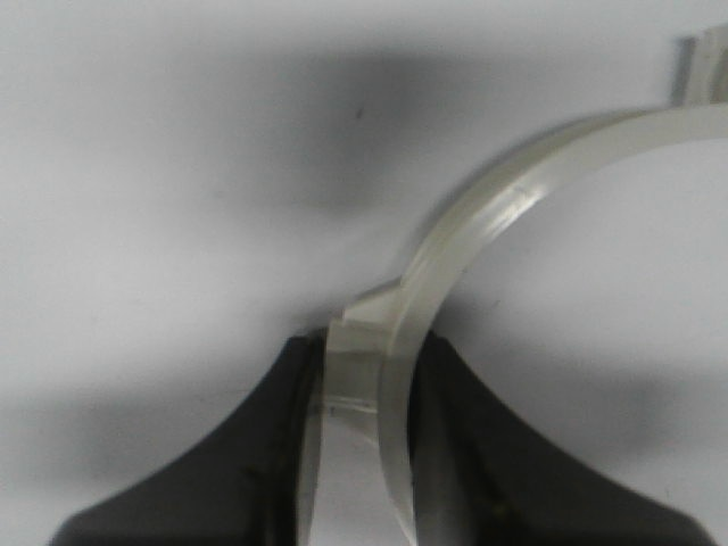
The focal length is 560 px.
**Question:** Along the viewing direction, how far away is point (572, 191)?
**Answer:** 0.126 m.

**Question:** Of point (321, 333) and point (543, 466), which is a longer way from the camera?
**Answer:** Point (321, 333).

**Question:** Distance of point (158, 297) relative to point (552, 247)?
**Answer:** 0.089 m.

